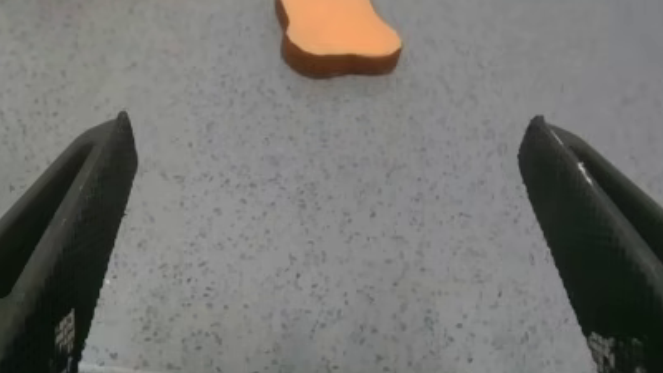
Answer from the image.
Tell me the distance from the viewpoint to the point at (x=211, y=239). 31 cm
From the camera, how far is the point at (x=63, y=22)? 42 cm
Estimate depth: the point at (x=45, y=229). 9 cm
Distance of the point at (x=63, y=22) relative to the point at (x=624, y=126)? 46 cm
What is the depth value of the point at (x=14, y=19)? 41 cm
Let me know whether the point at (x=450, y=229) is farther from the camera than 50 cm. no
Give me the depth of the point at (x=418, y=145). 39 cm
